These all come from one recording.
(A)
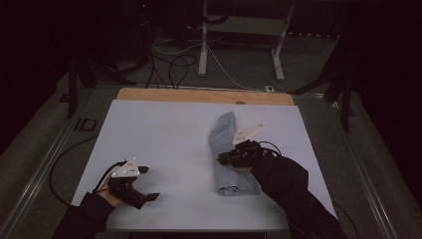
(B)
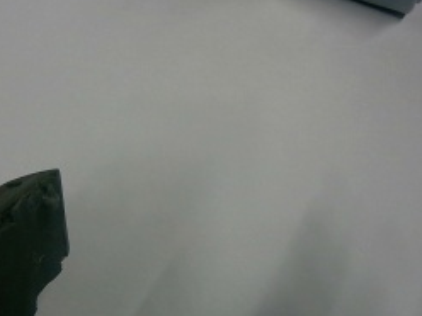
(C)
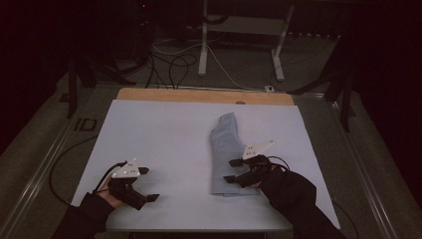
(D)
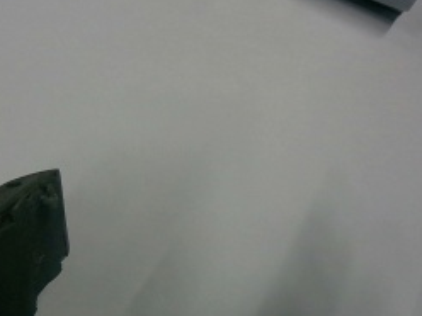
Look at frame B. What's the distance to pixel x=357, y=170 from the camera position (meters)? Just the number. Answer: 0.168
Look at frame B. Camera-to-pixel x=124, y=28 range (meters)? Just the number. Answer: 0.210
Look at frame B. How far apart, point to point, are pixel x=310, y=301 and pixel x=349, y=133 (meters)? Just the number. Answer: 0.086
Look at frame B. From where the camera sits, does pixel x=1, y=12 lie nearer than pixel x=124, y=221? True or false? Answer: False.
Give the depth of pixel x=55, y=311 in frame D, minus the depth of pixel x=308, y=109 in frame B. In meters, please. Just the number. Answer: -0.066
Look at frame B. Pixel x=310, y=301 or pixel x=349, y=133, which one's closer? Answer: pixel x=310, y=301
